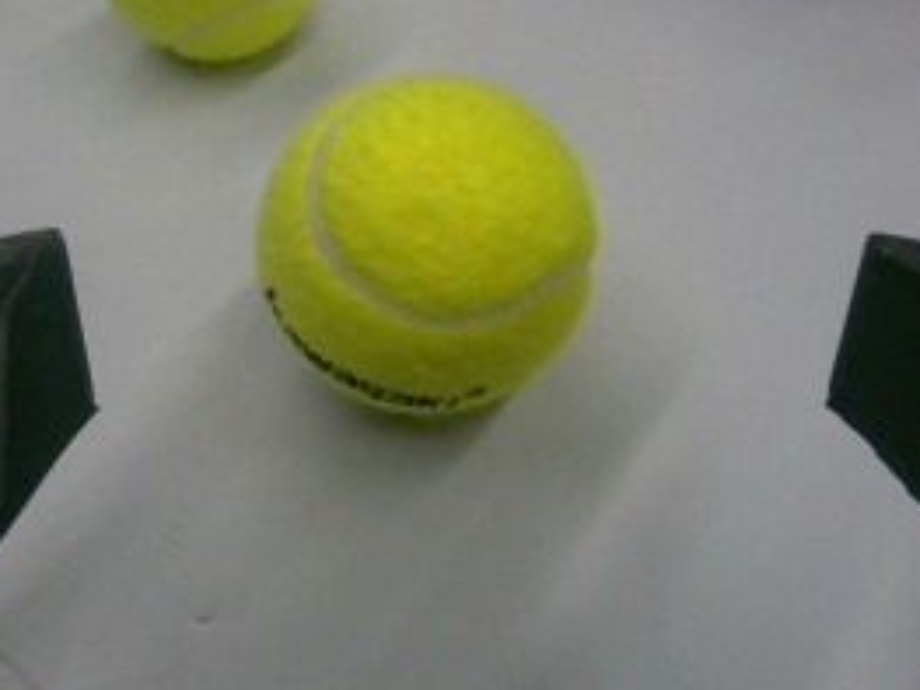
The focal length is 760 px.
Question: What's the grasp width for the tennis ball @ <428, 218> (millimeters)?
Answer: 60 mm

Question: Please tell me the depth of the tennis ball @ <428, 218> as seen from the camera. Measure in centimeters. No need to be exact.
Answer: 12 cm

